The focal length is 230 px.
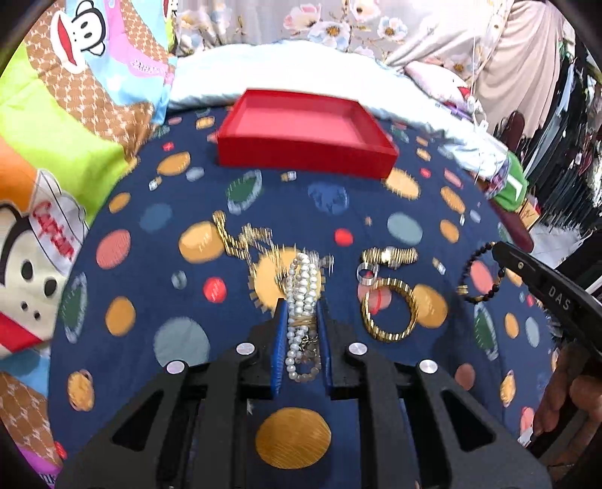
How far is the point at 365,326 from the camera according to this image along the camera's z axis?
0.607 feet

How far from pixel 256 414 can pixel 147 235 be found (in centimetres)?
20.0

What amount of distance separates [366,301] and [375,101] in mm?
527

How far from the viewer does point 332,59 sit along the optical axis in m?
0.832

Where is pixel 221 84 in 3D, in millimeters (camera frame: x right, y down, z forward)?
(-186, -372, 421)

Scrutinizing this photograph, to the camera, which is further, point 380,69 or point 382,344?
point 380,69

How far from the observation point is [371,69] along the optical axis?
0.882 metres

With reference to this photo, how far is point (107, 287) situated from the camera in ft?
0.535

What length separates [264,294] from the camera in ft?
0.626

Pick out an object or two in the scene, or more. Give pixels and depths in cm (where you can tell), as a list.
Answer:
- empty red tray (304, 131): 37.7 cm
- cartoon monkey blanket (56, 131)
- gold chain (240, 240)
- pale blue quilt (301, 67): 63.3 cm
- dark blue spotted cloth (338, 210): 26.4 cm
- silver ring (367, 272)

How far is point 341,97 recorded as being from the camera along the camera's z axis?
41.6 cm

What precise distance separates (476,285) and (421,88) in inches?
44.46

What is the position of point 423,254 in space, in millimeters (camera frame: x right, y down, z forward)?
(143, 11, 245)

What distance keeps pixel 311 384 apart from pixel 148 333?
0.137 metres

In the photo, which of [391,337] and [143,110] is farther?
[143,110]

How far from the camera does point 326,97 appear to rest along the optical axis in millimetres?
415

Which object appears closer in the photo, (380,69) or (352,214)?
(352,214)

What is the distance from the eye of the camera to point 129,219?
0.214 m
